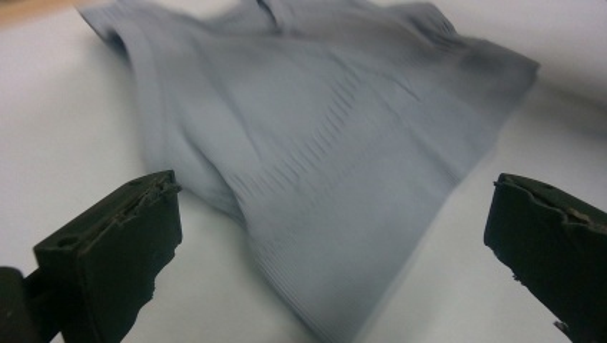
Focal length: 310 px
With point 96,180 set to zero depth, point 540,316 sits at -36 mm.
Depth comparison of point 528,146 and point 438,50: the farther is point 438,50.
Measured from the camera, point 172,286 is 156 mm away.
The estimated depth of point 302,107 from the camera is 238 mm.
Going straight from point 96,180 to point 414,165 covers 205 mm.
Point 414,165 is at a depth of 210 mm.
